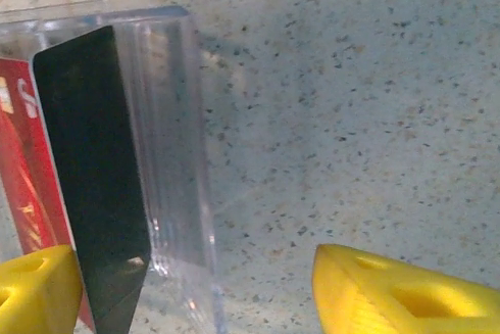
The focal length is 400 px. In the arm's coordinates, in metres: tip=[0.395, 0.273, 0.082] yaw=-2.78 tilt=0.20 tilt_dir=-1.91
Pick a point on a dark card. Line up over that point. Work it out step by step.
Dark card: at (93, 174)
Going straight down, the gripper lands at: (173, 153)
Offset right in the picture ≈ -0.023 m
Offset up in the picture ≈ 0.017 m (as if seen from straight overhead; perspective puts the point's pixel below the landing spot)
Picture right, in the arm's axes = (cos(yaw), sin(yaw)) = (cos(-2.78), sin(-2.78)) = (-0.935, -0.354)
Picture up, in the arm's axes = (-sin(yaw), cos(yaw)) = (0.354, -0.935)
Move = offset right · picture right + offset up · picture up = -0.023 · (-0.935, -0.354) + 0.017 · (0.354, -0.935) = (0.028, -0.008) m
New position = tip + move = (0.395, 0.273) + (0.028, -0.008) = (0.423, 0.265) m
Length of the move = √(0.028² + (-0.008)²) = 0.029 m
Lined up already (within 0.02 m)? 0.029 ≥ 0.02, so no
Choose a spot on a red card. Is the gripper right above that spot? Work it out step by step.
Red card: at (16, 163)
Going straight down, the gripper lands at: (173, 153)
Offset right in the picture ≈ -0.051 m
Offset up in the picture ≈ 0.010 m (as if seen from straight overhead; perspective puts the point's pixel below the landing spot)
Picture right, in the arm's axes = (cos(yaw), sin(yaw)) = (cos(-2.78), sin(-2.78)) = (-0.935, -0.354)
Picture up, in the arm's axes = (-sin(yaw), cos(yaw)) = (0.354, -0.935)
Move = offset right · picture right + offset up · picture up = -0.051 · (-0.935, -0.354) + 0.010 · (0.354, -0.935) = (0.051, 0.009) m
New position = tip + move = (0.395, 0.273) + (0.051, 0.009) = (0.446, 0.282) m
Length of the move = √(0.051² + 0.009²) = 0.052 m
Lined up (within 0.02 m)? 0.052 ≥ 0.02, so no
